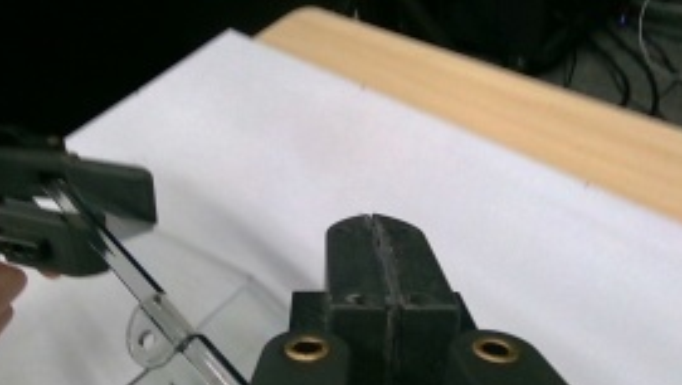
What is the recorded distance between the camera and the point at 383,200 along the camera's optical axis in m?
0.374

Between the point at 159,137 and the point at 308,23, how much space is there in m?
0.221

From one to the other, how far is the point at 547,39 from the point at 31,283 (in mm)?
1360

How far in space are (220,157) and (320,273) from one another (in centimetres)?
15.7

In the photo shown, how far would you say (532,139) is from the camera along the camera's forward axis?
0.416 meters

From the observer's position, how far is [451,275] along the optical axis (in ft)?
1.058

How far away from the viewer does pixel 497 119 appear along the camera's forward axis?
0.439m

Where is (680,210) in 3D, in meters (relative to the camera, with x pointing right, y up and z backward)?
(0.211, -0.011, -0.349)

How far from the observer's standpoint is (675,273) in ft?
0.968

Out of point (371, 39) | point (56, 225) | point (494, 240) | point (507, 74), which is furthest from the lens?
point (371, 39)

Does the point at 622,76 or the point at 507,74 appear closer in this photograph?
the point at 507,74

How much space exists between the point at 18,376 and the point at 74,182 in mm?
187

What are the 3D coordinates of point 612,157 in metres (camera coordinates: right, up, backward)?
(0.188, 0.024, -0.389)

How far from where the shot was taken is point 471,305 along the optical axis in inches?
12.02

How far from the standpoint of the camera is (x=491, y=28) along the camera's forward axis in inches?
57.04

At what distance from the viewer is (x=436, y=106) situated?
0.465 meters

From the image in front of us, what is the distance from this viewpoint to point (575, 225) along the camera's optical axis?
329mm

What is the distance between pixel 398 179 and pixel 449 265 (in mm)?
81

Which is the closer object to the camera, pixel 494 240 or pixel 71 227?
pixel 71 227

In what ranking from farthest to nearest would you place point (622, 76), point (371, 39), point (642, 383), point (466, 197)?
point (622, 76), point (371, 39), point (466, 197), point (642, 383)

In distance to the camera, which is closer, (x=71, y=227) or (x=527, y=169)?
(x=71, y=227)

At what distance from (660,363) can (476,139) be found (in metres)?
0.187

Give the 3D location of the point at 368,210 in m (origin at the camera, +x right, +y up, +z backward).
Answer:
(0.018, -0.012, -0.371)
